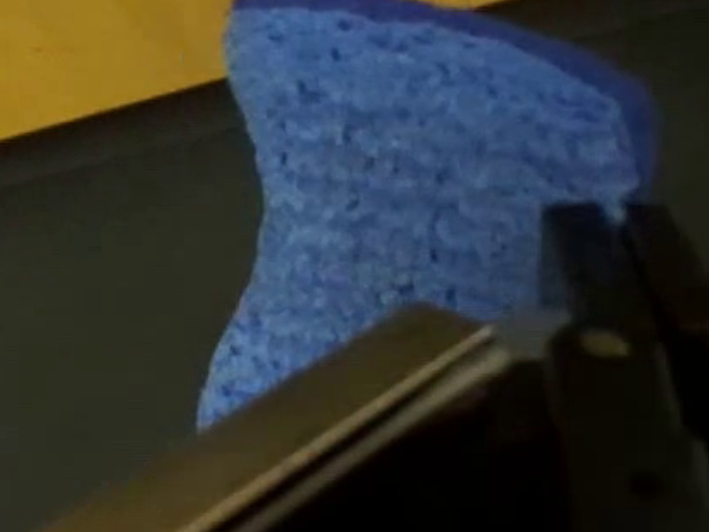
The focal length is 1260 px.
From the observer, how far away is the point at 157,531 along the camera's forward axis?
10.1cm

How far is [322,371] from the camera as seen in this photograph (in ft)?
0.404

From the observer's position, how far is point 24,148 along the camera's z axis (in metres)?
0.656

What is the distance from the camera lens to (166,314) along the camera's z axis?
596mm

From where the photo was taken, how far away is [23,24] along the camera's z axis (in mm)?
585

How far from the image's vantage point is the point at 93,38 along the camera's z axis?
22.99 inches

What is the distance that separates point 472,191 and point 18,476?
1.518 feet

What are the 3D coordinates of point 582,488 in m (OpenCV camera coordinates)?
(0.017, 0.017, 0.097)

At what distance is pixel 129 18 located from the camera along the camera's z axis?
0.570m

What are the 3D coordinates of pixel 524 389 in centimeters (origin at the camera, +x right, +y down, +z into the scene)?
(1.7, 1.2, 12.3)

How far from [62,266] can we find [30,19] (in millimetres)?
128

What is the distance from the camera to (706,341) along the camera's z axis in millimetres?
127

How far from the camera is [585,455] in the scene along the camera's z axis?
0.101m

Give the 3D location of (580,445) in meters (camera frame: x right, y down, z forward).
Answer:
(0.018, 0.014, 0.102)
